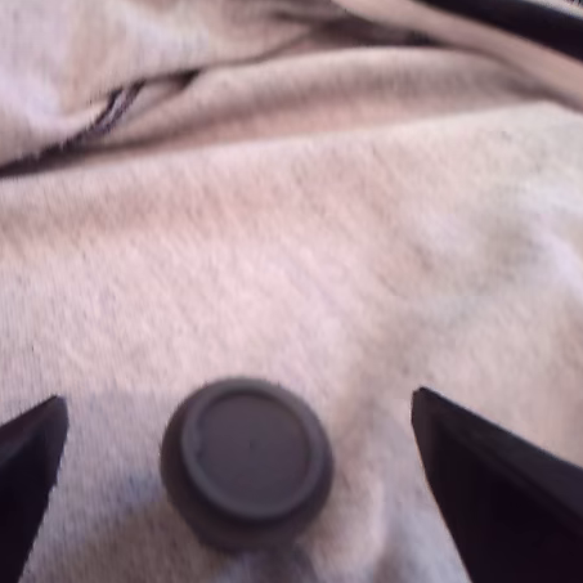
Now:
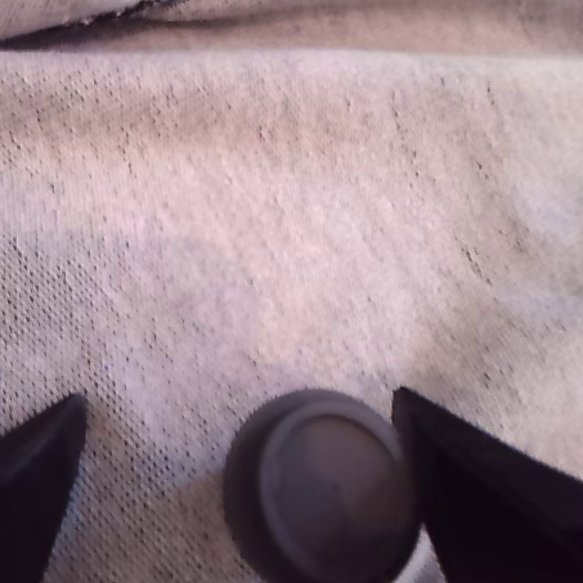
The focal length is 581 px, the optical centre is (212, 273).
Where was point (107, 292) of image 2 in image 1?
[70, 354]
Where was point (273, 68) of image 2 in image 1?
[190, 163]
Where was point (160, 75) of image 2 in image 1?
[97, 181]
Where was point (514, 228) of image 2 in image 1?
[419, 252]
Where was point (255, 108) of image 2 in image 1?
[180, 195]
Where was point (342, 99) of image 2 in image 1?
[252, 177]
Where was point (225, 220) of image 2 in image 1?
[168, 284]
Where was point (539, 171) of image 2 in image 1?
[433, 206]
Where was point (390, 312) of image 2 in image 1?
[321, 335]
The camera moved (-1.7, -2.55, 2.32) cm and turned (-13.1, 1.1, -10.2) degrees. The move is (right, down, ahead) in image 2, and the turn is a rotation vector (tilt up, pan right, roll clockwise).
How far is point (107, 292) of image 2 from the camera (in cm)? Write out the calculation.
In image 1: (70, 354)
Lens distortion: small
Corrected for the turn = (70, 354) rotated by (13.1, -1.1, 10.2) degrees = (58, 194)
Disparity in y = 194 − 292 = -98 px
Pixels from centre = 194 − 273 = -79 px
Depth = (focal length × move down − pixels from centre × move ahead) / disparity = (581 × (-2.55) − (-79) × 2.32) / (-98) = (-1481.55 − (-183.28)) / (-98) = -1298.27 / (-98) = 13.2 cm
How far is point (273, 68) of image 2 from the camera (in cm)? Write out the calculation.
In image 1: (190, 163)
Lens distortion: small
Corrected for the turn = (190, 163) rotated by (13.1, -1.1, 10.2) degrees = (211, 14)
Disparity in x = 211 − 273 = -62 px
Pixels from centre = 211 − 212 = -1 px
Depth = (focal length × move right − pixels from centre × move ahead) / disparity = (581 × (-1.7) − (-1) × 2.32) / (-62) = (-987.7 − (-2.32)) / (-62) = -985.38 / (-62) = 15.9 cm
